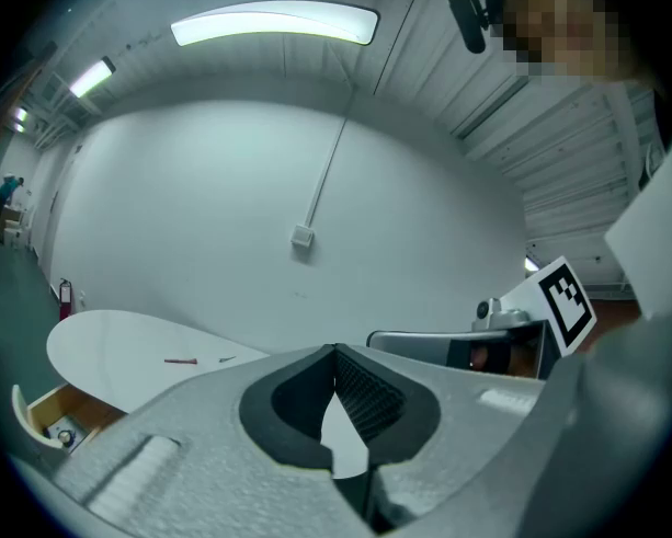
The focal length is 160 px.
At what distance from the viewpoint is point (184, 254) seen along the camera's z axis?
68.3 cm

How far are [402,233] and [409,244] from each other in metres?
0.073

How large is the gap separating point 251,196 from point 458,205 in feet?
4.369

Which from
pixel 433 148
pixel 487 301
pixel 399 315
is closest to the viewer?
pixel 487 301

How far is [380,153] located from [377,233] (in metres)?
0.531

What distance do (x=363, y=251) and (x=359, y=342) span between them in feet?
1.538

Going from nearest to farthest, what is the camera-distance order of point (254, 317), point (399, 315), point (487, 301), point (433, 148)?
point (487, 301), point (254, 317), point (399, 315), point (433, 148)

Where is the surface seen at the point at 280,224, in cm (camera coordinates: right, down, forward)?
(-27.2, -21.7, 76.5)

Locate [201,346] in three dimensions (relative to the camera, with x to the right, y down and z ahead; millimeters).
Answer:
(-563, 328, 548)

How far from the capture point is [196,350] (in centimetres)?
51.8

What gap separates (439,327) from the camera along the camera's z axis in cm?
90.3

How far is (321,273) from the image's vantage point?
31.08 inches

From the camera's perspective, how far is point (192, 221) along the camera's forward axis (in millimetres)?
695

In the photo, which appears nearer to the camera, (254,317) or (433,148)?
(254,317)

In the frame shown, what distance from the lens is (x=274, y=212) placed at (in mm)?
764

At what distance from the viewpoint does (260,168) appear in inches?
29.94

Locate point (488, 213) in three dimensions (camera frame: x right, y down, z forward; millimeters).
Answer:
(1274, -463, 1044)

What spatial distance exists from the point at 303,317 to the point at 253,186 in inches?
27.81

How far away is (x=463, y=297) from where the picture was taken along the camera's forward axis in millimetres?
949

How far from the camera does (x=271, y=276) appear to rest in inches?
29.47

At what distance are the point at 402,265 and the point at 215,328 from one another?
3.357ft

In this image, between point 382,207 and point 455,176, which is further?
point 455,176

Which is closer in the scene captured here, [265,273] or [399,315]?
[265,273]
